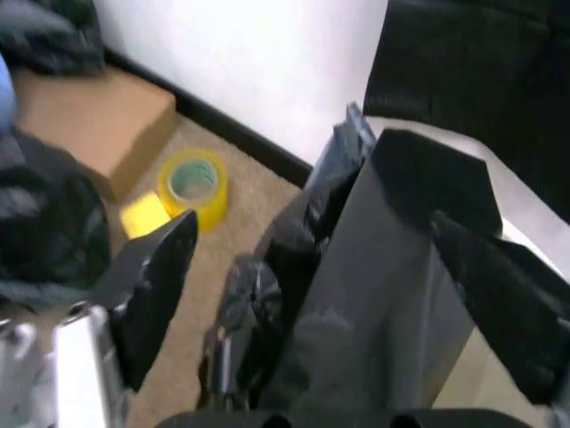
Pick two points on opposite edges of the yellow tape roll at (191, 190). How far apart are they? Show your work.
True span ≈ 12.0 cm
Opposite edges: (158, 190), (227, 190)
Span in the image = 227 - 158 = 69 px
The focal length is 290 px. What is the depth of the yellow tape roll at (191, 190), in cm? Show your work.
Depth = focal length × true span / span in the image = 290 × 12.0 / 69 = 50.4 cm
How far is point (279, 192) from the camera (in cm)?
58.0
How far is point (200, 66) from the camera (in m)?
0.566
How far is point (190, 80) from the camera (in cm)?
60.1
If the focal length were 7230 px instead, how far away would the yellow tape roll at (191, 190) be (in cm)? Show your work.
Depth = focal length × true span / span in the image = 7230 × 12.0 / 69 = 1257.4 cm
